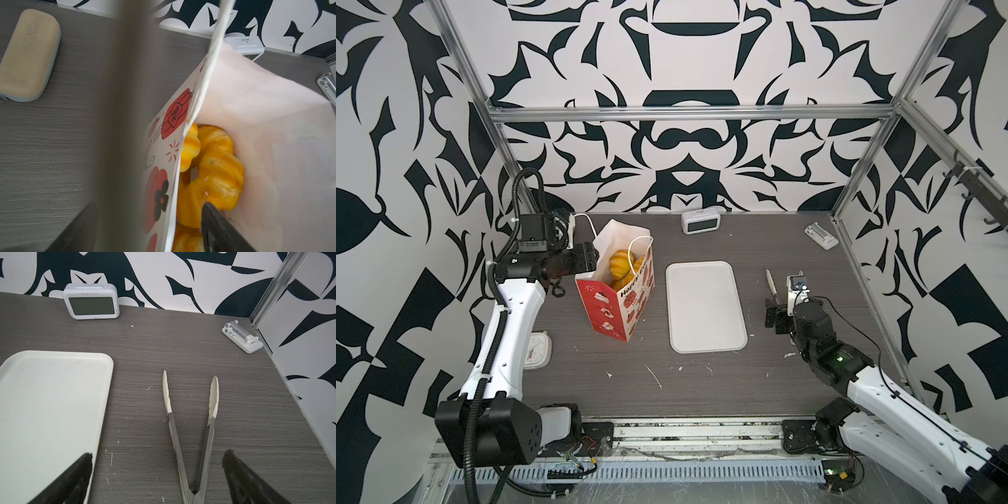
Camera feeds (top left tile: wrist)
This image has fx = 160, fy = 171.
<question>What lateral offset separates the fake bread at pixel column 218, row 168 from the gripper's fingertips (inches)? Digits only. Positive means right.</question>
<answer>+3.7</answer>
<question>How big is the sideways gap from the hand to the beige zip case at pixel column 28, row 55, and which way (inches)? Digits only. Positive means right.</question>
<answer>-8.8</answer>
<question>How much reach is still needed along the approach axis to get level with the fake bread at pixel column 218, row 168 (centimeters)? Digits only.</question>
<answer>9.5</answer>
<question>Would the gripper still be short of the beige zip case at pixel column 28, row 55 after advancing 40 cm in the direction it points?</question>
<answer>No.</answer>
